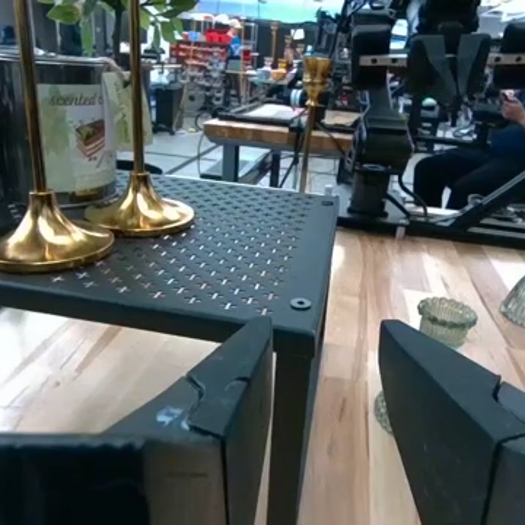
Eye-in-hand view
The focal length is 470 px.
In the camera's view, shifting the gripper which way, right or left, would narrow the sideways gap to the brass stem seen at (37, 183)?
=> Left
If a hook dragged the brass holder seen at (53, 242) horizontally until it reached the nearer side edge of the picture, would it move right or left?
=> Left
